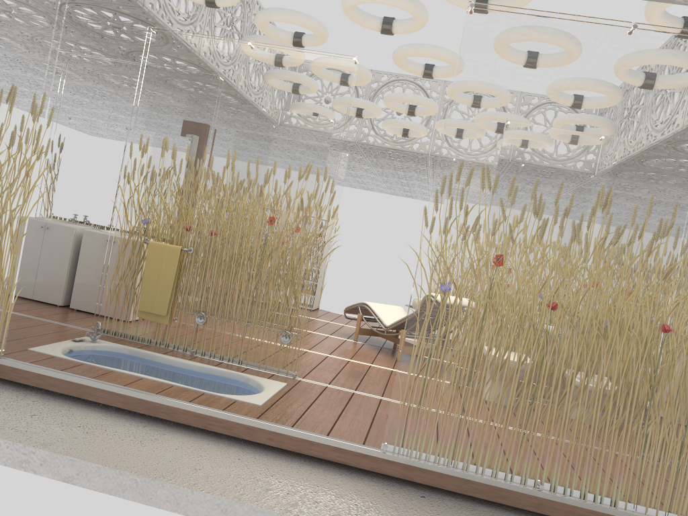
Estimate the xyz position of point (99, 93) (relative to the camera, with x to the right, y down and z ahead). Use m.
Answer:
(-2.62, -1.77, 6.38)

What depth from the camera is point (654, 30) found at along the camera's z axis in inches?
126

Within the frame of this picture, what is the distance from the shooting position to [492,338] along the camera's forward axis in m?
3.32

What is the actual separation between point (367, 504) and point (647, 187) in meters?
2.24

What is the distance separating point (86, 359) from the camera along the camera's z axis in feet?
14.2

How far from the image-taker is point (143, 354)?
15.4 ft

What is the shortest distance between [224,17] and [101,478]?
5.41 m

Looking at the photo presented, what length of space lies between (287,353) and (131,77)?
359 centimetres

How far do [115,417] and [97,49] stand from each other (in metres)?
4.88

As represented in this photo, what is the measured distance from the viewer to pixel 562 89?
3271 millimetres

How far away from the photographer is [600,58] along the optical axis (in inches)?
128

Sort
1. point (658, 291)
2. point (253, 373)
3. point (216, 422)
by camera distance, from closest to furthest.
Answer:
point (658, 291)
point (216, 422)
point (253, 373)

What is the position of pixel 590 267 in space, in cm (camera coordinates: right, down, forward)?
(134, 5, 324)

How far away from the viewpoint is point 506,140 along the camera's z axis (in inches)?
130

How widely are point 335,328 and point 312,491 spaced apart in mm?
4956

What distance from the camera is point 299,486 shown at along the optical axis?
10.3 ft

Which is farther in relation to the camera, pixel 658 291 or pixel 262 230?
pixel 262 230

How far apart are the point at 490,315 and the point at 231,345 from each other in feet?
7.68

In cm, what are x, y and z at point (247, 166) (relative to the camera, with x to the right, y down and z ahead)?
(-78, -74, 483)

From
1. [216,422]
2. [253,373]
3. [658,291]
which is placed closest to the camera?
[658,291]

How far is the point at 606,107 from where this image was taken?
323 centimetres

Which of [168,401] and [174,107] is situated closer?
[168,401]
